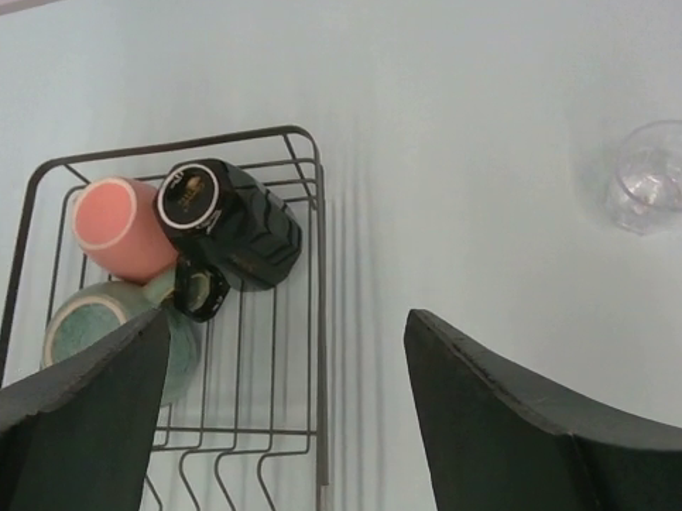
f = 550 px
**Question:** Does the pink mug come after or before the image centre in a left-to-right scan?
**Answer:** Before

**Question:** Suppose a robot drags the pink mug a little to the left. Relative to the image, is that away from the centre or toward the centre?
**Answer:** Away from the centre

